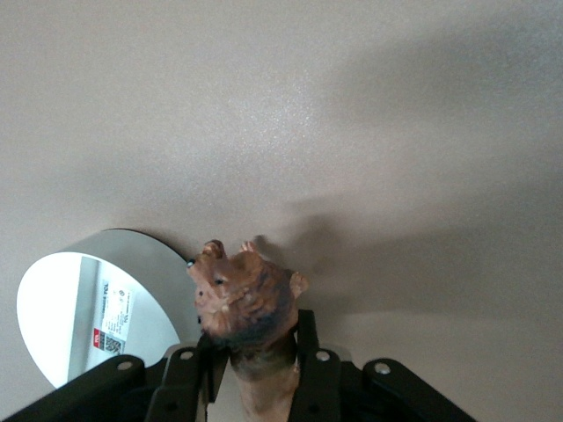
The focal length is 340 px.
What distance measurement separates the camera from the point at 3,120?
0.695 feet

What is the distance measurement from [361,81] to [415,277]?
0.098m

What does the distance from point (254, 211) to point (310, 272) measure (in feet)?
0.147

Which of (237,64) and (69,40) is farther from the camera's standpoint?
(69,40)

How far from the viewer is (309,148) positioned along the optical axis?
16.6 cm

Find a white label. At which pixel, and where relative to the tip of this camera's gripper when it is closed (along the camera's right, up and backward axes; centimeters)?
(111, 309), offset (-9.2, 0.6, -3.6)

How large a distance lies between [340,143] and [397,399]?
108mm

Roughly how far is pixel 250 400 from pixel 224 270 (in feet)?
0.197

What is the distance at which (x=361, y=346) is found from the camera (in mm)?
190

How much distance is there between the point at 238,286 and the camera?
11.5cm

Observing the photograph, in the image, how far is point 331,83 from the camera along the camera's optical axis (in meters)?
0.155

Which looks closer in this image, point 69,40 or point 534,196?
point 534,196

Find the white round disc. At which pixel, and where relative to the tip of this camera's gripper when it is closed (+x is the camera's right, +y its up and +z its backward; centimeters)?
[53,308], offset (-12.6, 0.7, -3.5)

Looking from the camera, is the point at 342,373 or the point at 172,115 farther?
the point at 172,115

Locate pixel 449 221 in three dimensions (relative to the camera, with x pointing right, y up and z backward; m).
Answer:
(0.077, -0.003, -0.158)

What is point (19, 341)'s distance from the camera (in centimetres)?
27.5

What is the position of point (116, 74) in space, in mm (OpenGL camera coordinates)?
(-90, 76, -182)

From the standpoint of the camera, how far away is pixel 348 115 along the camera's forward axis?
0.157 meters

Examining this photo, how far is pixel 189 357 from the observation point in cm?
11.6
